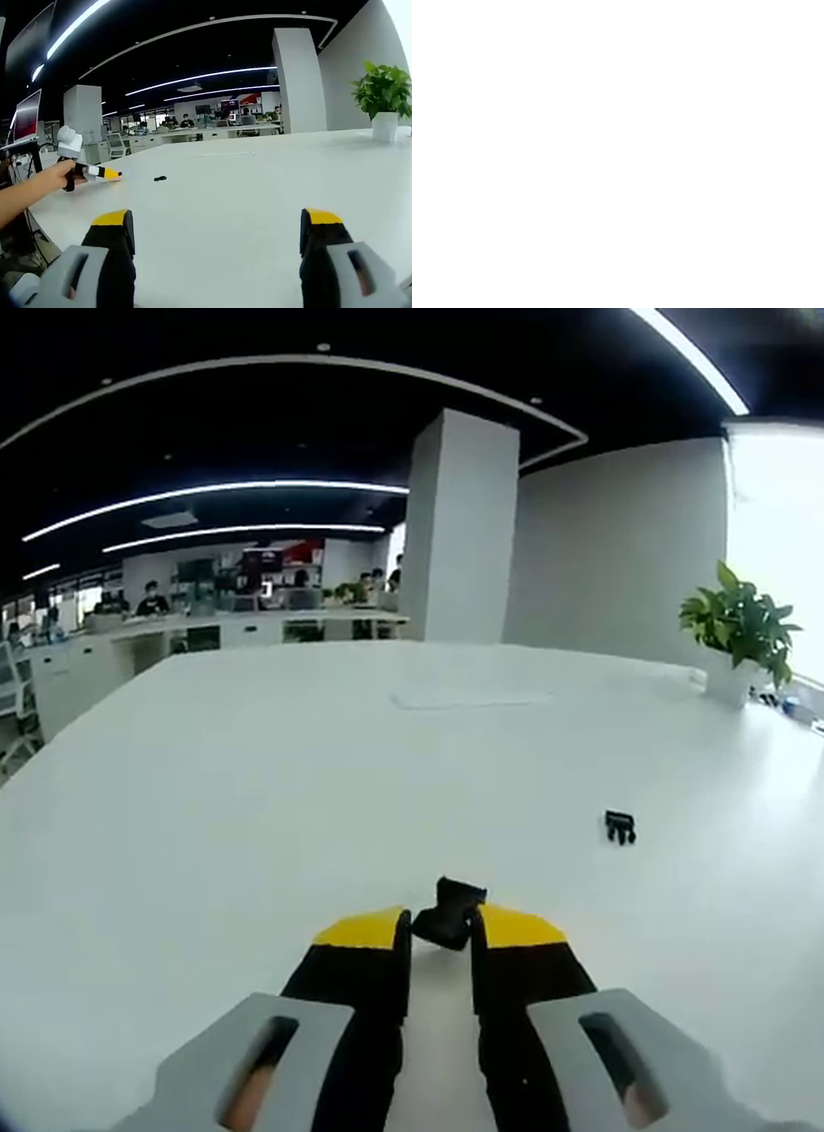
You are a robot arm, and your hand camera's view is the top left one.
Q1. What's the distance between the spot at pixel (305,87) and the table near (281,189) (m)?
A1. About 2.915 metres.

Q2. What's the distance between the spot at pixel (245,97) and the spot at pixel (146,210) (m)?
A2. About 5.057 metres.

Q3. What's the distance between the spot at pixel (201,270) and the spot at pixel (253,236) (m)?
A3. About 0.074 metres.

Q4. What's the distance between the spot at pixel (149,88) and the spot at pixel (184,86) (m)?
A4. About 1.138 metres.

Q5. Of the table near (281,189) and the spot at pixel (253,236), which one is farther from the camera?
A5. The table near (281,189).

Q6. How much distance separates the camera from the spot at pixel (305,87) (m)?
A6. About 2.396 metres.

